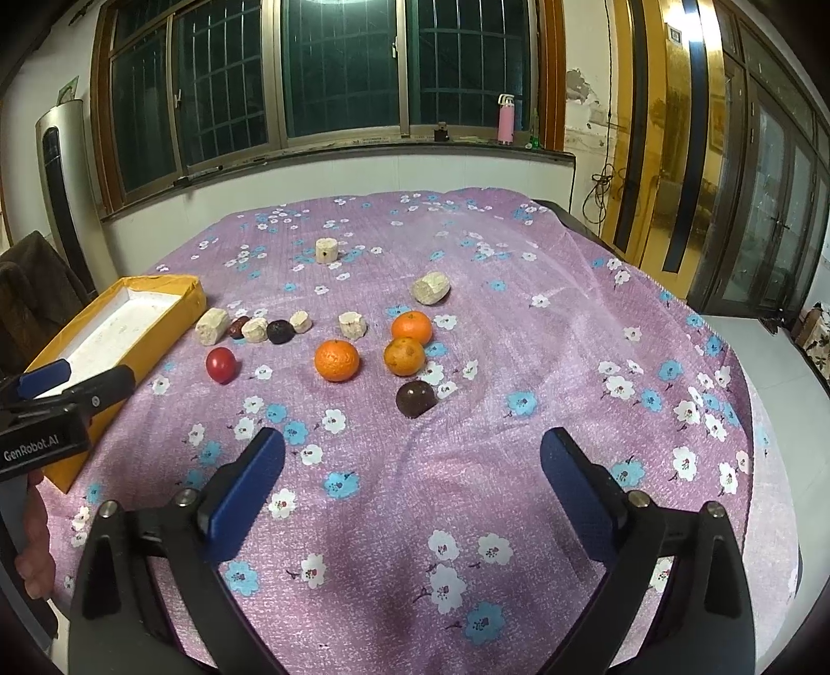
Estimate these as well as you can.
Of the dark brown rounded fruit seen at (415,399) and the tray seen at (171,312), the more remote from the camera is the tray.
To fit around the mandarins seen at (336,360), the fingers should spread 3.7 centimetres.
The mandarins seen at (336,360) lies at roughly 23.3 centimetres from the camera.
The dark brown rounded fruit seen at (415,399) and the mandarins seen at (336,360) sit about 6.7 centimetres from each other.
